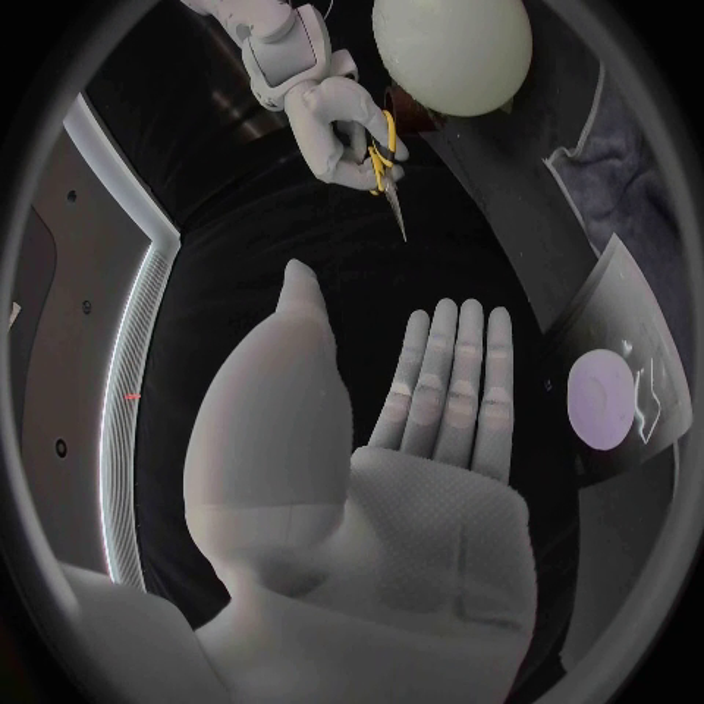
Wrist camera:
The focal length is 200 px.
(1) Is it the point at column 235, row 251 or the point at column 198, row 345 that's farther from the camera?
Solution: The point at column 235, row 251
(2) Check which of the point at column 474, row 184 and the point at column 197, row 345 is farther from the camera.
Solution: The point at column 197, row 345
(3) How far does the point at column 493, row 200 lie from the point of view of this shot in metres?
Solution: 0.236m
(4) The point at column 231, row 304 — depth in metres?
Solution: 0.732m
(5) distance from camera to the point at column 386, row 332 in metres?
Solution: 0.565m
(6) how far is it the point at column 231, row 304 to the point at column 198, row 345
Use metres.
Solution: 0.210m
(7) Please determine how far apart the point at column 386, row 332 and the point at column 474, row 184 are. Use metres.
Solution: 0.375m
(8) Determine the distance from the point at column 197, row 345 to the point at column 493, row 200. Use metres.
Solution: 1.035m
